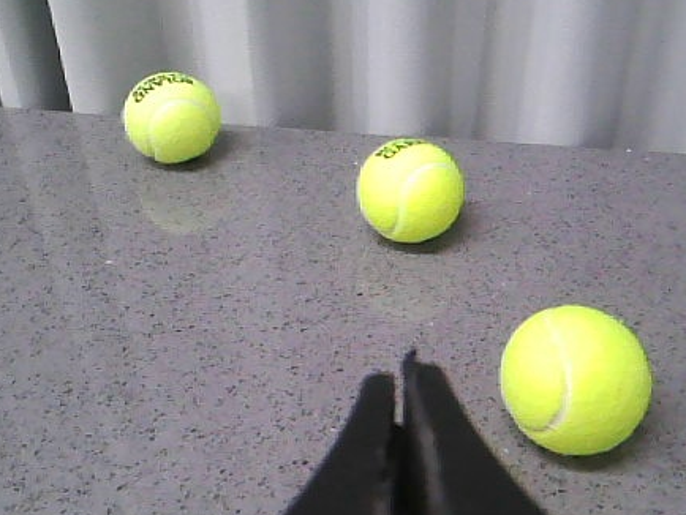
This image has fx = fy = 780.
- depth reading for point (400,98): 628 millimetres
- closer to viewer point (474,304) vs point (645,209): point (474,304)
- farther item, point (509,323) vs point (78,195): point (78,195)
- farther from camera (point (158,67) vs point (389,329)): point (158,67)
